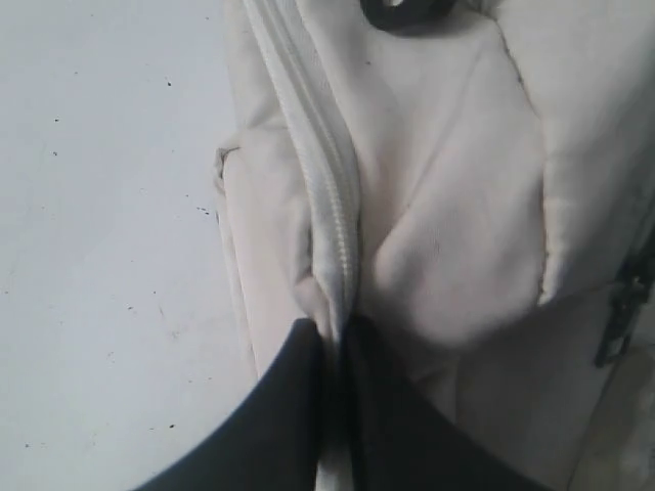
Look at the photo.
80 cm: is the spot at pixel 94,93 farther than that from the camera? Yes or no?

no

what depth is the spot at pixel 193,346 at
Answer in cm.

29.0 cm

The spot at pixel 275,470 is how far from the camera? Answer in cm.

6.3 cm

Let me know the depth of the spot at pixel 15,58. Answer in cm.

35.2 cm

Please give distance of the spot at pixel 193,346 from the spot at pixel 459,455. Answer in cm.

24.6 cm

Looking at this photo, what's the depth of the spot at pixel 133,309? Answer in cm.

29.6 cm

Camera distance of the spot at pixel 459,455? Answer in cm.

6.6 cm

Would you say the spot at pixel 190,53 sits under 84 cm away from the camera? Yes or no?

yes

